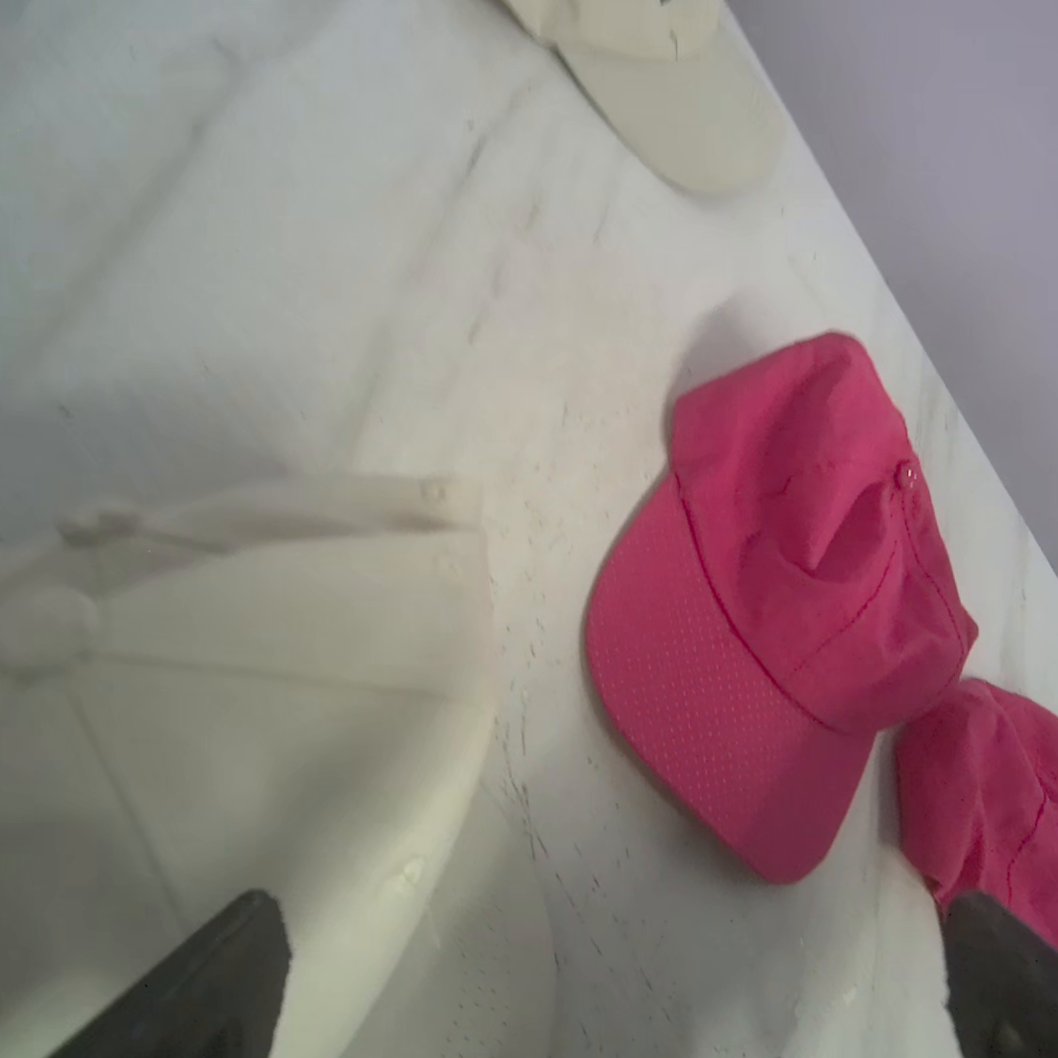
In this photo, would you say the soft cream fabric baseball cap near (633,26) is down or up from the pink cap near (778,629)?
up
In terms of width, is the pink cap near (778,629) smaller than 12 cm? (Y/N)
N
